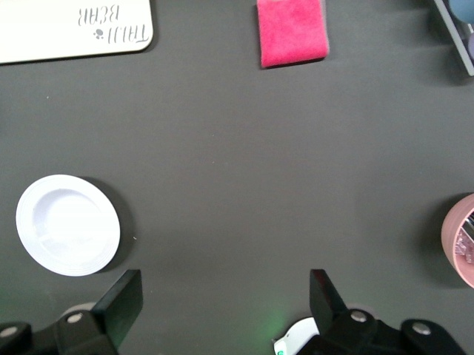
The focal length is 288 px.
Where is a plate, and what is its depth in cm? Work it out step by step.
Position in the image: (68, 224)
Opposite edges: (29, 186), (106, 264)
Size in the image = √((106 − 29)² + (264 − 186)²) = 110 px
Actual size ≈ 22.2 cm
Distance = focal length × actual size ÷ size in the image = 288 × 22.2 ÷ 110 = 58.1 cm
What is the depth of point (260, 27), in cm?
50.4
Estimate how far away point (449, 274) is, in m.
0.591
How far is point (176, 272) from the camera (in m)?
0.628
